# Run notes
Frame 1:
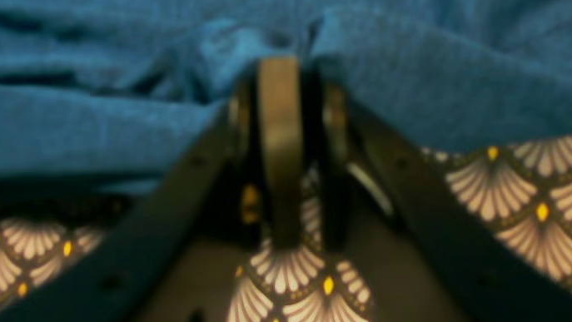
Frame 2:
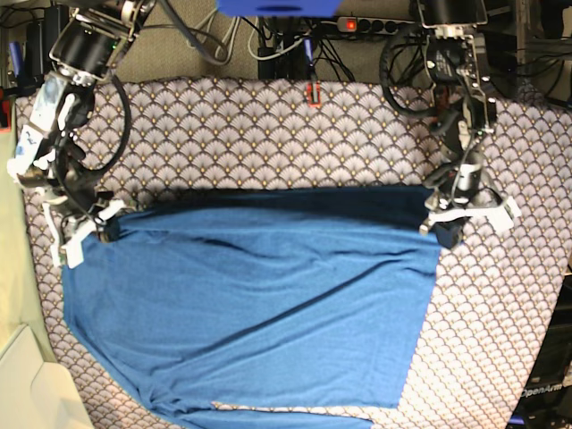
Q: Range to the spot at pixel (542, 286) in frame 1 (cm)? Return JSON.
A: {"result_cm": 5.7}
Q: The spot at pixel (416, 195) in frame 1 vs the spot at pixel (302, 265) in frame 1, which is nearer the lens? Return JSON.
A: {"result": "spot at pixel (416, 195) in frame 1"}
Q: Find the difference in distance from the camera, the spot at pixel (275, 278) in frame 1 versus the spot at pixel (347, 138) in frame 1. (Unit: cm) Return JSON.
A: {"result_cm": 9.7}
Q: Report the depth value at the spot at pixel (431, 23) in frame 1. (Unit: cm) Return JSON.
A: {"result_cm": 17.8}
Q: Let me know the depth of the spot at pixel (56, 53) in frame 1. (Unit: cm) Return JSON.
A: {"result_cm": 21.0}
